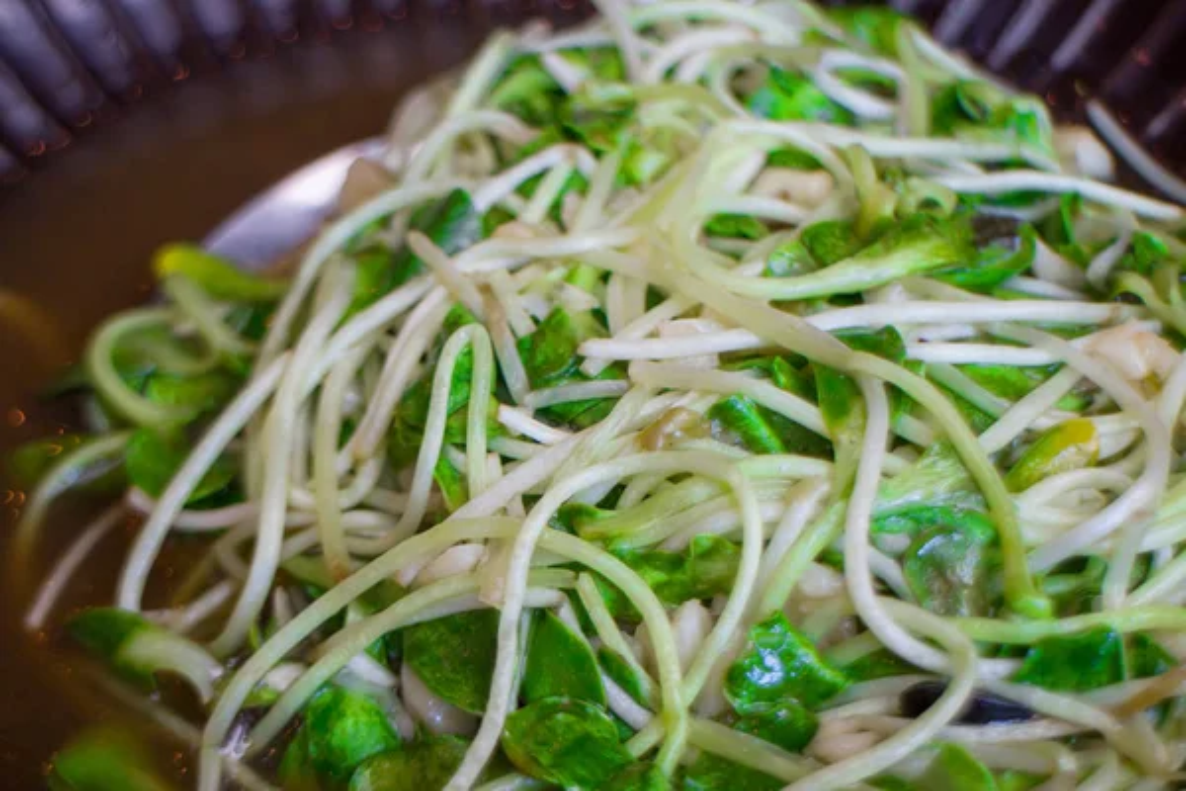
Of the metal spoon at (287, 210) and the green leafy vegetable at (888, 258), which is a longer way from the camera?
The metal spoon is further.

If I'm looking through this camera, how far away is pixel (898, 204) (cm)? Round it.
Depth: 19 cm.

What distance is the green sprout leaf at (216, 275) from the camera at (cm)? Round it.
The green sprout leaf at (216, 275) sits about 21 cm away.

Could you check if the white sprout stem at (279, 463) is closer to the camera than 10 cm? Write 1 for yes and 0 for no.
0

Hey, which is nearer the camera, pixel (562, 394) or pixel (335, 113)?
That's pixel (562, 394).

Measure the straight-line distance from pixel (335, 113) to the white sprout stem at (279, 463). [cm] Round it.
7 cm or so.

